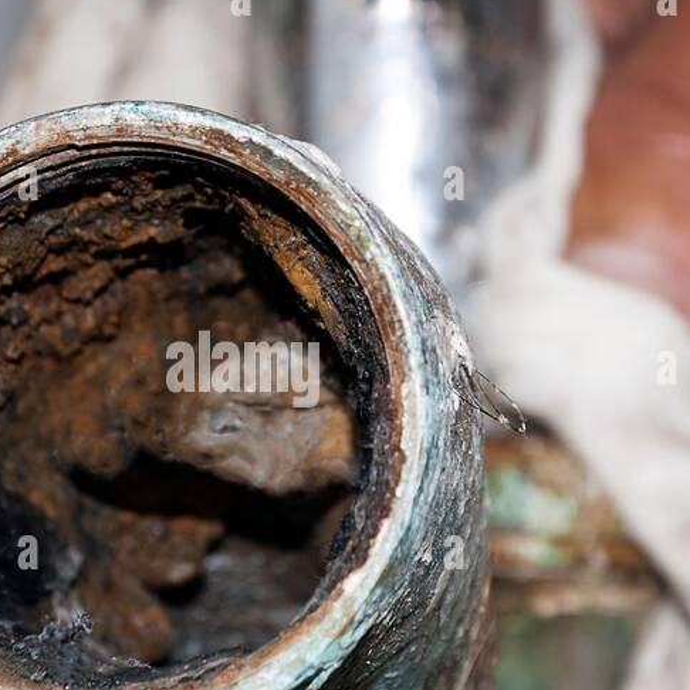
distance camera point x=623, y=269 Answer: 25.9 cm
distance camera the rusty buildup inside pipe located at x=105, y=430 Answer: 21.0 cm
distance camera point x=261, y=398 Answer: 20.7 cm
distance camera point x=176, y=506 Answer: 22.1 cm
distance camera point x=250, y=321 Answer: 20.6 cm
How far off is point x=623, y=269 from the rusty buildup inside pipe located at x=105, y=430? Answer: 7.1 cm
